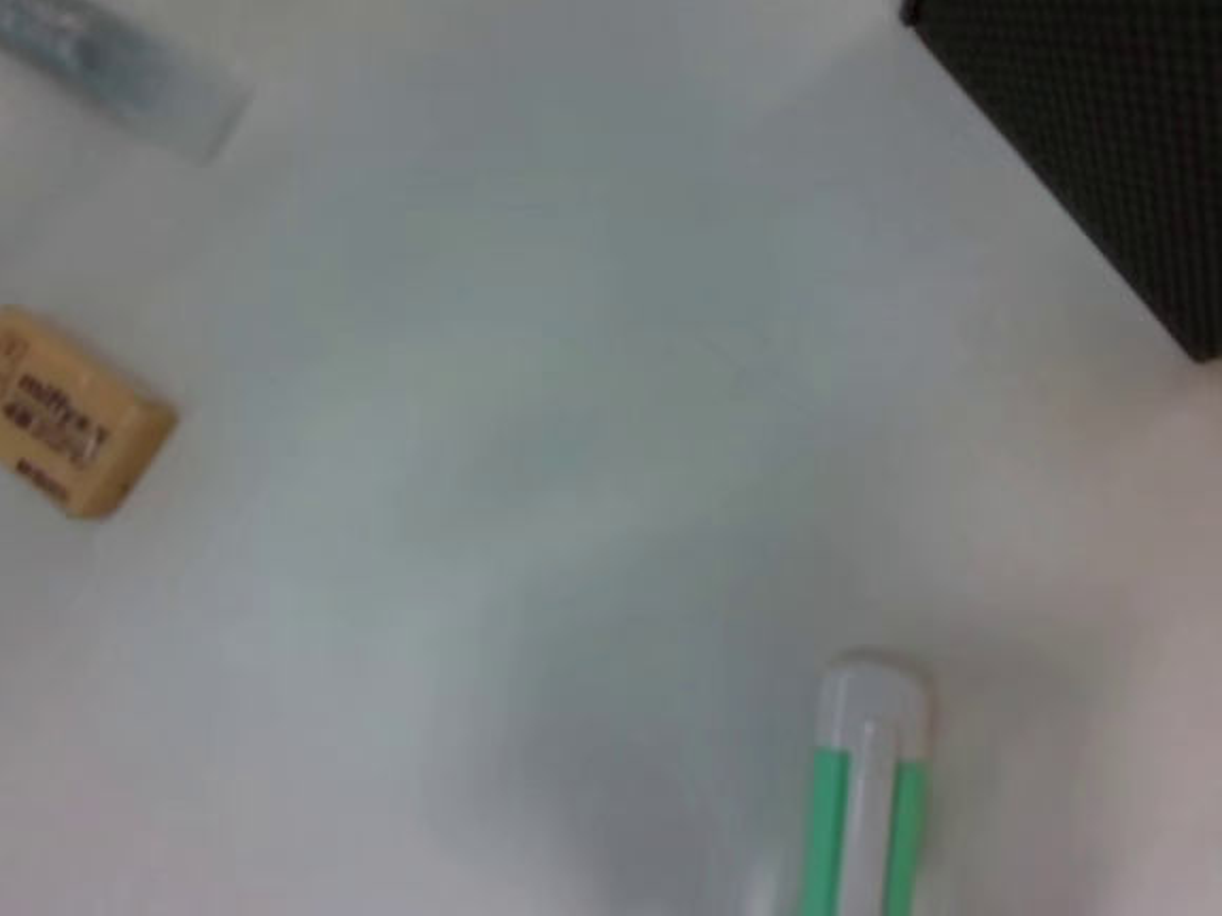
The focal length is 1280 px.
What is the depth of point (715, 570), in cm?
19.8
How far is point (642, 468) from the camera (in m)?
0.20
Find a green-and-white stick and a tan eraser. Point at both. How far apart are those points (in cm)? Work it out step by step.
Green-and-white stick: at (866, 800), depth ≈ 18.0 cm
Tan eraser: at (56, 413), depth ≈ 20.5 cm
Difference in the image plane ≈ 13.3 cm
Depth difference = 20.5 - 18.0 = 2.5 cm
Total distance = √(difference in the image plane² + depth difference²) = √(13.3² + 2.5²) = 13.5 cm
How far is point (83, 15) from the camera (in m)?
0.21
